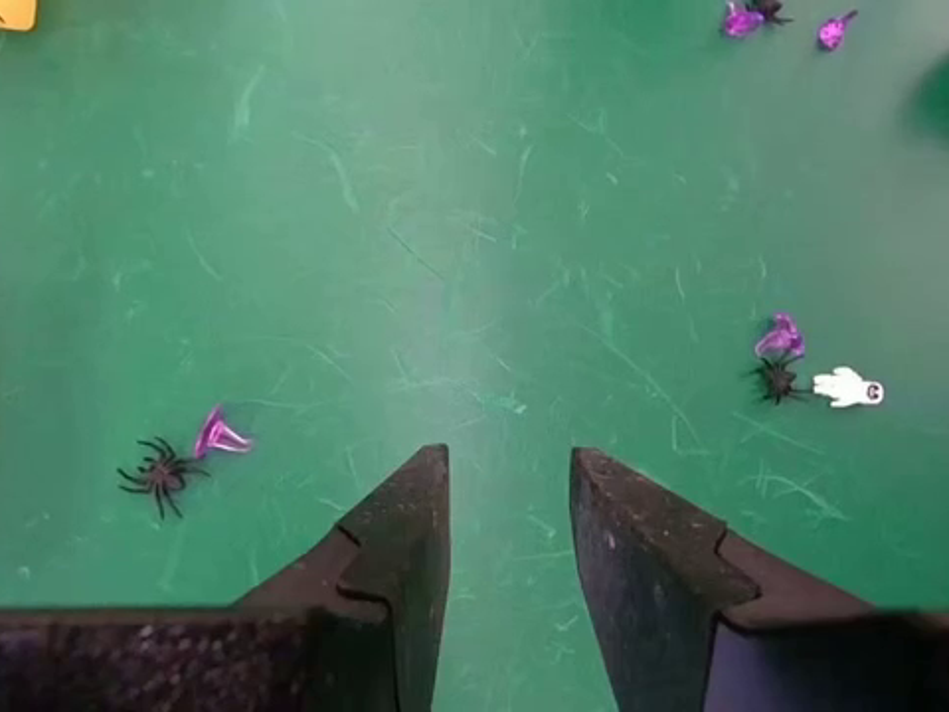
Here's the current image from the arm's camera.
A point further along the ray from the black spider at (776,376) past the purple witch hat at (218,438) lies on which side of the purple witch hat at (218,438), left or right?
left
For a person standing where the camera is and facing the same way, which hand, left or right, is nearer to the purple trinket at (833,28)?
right
If pixel rows were numbered from the bottom of the photo upward, which of the purple trinket at (833,28) or the purple witch hat at (218,438) would sit on a lower-numbered row?
the purple witch hat
Would sliding the black spider at (776,376) a little leftward in the image bring it nearer to the purple witch hat at (218,438)?
yes
If the photo is trimmed a little at a time from the bottom, which of the purple trinket at (833,28) or the black spider at (776,376) gets cut off first?
the black spider
